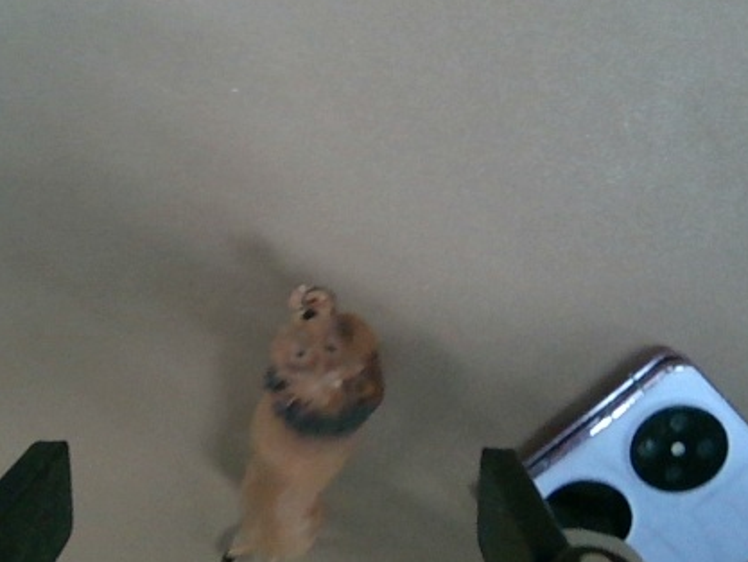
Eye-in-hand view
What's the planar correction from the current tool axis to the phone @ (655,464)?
In the gripper frame, pointing the fingers straight at the phone @ (655,464) calls for a shift of 12.4 cm right and 2.4 cm down.
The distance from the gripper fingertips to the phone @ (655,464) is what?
The distance separating the phone @ (655,464) from the fingertips is 14.4 cm.
